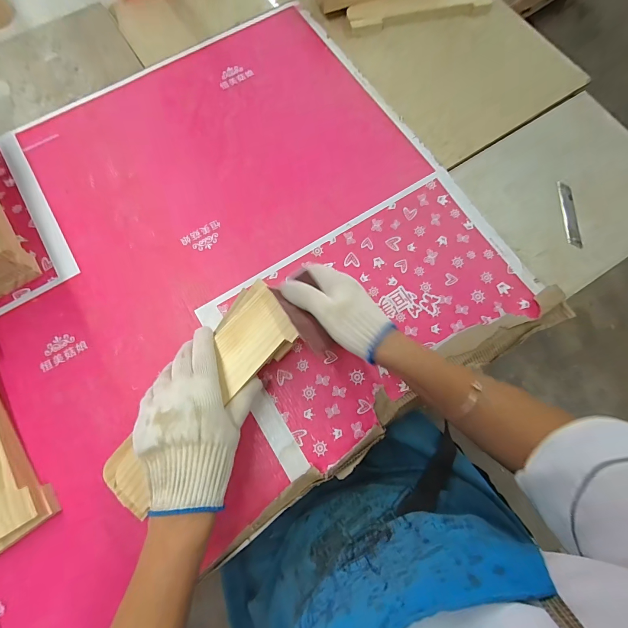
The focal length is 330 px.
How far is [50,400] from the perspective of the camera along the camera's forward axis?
1.281 ft

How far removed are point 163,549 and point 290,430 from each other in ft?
0.540

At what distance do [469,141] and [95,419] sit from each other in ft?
2.063

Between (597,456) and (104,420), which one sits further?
(104,420)

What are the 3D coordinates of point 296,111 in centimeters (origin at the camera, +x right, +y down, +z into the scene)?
(-2.7, -30.7, 49.6)

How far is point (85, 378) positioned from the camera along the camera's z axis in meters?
0.399

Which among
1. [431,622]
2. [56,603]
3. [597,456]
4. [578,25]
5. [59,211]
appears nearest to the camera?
[431,622]

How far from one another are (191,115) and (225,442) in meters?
0.472

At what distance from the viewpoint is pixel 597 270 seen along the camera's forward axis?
0.446 m

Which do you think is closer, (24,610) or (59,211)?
(24,610)

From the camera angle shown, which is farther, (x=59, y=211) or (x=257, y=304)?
(x=59, y=211)

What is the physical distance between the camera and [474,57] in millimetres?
523

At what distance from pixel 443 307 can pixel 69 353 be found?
48.1cm

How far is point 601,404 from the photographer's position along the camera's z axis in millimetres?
1005

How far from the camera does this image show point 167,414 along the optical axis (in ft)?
0.981

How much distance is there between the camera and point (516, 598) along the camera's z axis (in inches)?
6.95

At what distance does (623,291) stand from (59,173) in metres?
1.611

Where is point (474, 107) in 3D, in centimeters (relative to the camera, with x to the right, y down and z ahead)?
(24.2, -31.1, 49.3)

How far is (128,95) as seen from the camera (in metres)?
0.507

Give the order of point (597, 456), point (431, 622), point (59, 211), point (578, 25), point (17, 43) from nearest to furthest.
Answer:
point (431, 622), point (597, 456), point (59, 211), point (17, 43), point (578, 25)

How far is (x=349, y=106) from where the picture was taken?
50.0cm

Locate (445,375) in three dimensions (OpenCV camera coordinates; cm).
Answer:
(13.0, 6.1, 32.5)

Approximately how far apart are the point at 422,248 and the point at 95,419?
469mm
